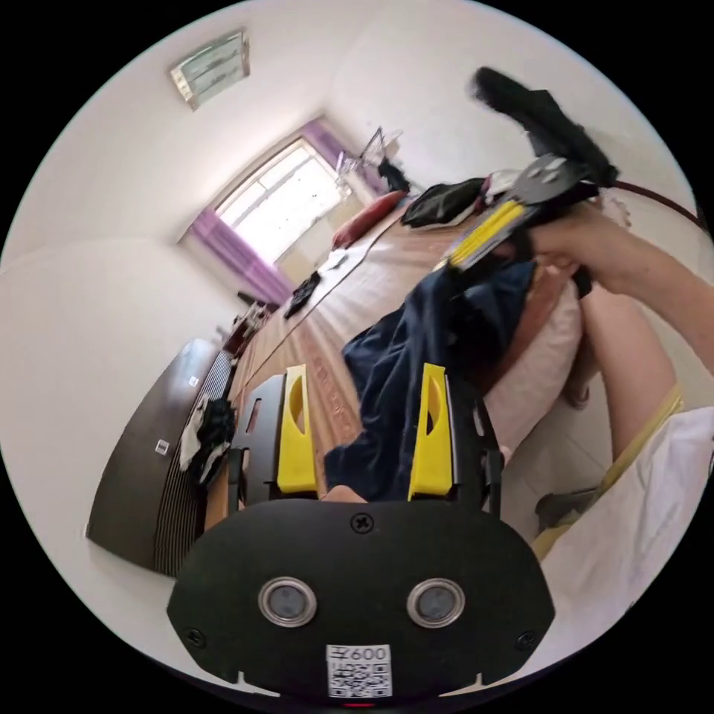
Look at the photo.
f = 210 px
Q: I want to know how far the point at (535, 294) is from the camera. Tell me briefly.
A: Approximately 1.3 feet.
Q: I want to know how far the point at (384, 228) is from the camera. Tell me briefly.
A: Approximately 4.6 feet.
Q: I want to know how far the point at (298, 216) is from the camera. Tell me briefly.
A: Approximately 13.8 feet.
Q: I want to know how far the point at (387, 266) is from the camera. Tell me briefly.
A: Approximately 3.4 feet.
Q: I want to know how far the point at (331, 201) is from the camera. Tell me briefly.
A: Approximately 13.9 feet.
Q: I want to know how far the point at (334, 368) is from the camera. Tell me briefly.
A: Approximately 2.6 feet.
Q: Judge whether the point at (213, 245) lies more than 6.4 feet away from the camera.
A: Yes
